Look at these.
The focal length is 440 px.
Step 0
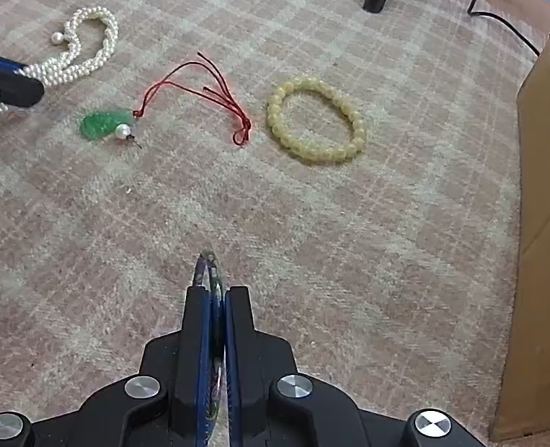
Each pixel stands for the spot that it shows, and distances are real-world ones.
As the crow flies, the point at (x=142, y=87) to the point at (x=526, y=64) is thirty-one centimetres.
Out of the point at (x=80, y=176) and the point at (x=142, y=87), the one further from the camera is the point at (x=142, y=87).
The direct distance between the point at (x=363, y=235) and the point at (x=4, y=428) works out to eighteen centimetres.
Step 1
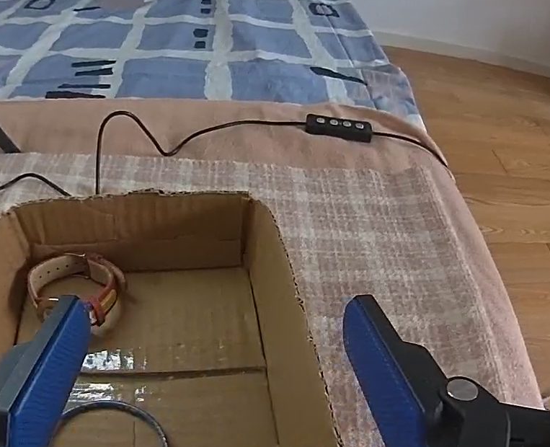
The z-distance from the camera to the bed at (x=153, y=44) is sixty-one centimetres.
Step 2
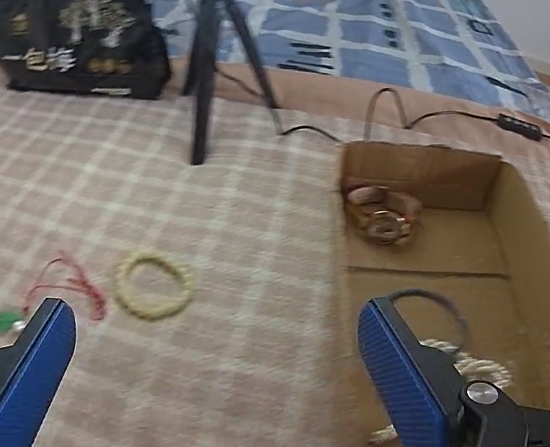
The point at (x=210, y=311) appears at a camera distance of thirty-one centimetres.
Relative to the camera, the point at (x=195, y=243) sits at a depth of thirty-five centimetres.
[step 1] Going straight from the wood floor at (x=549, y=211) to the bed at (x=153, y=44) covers ninety-four centimetres.
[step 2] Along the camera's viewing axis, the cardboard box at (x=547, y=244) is thirty centimetres out.
